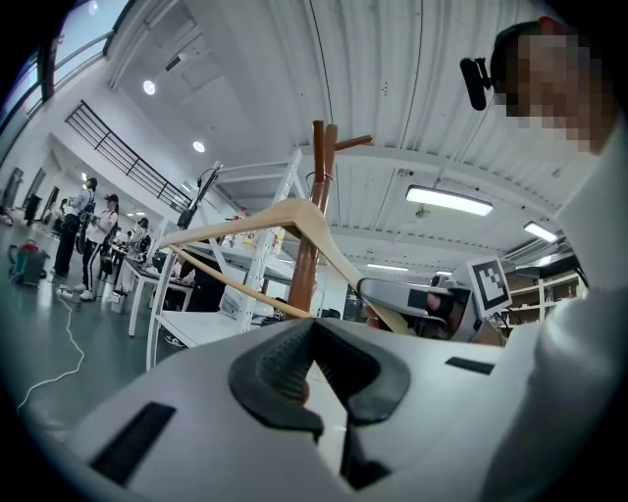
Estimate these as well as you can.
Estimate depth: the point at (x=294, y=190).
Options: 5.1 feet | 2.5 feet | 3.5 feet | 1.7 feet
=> 2.5 feet
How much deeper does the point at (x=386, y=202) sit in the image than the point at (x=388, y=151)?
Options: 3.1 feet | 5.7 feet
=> 3.1 feet
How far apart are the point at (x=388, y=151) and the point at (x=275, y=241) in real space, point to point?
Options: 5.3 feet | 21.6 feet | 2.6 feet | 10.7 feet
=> 5.3 feet
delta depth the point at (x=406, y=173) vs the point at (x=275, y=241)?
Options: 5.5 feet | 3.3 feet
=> 3.3 feet
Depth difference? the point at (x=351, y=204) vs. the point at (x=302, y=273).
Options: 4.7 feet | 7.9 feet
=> 7.9 feet
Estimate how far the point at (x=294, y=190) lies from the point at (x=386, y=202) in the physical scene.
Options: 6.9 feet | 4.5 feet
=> 6.9 feet
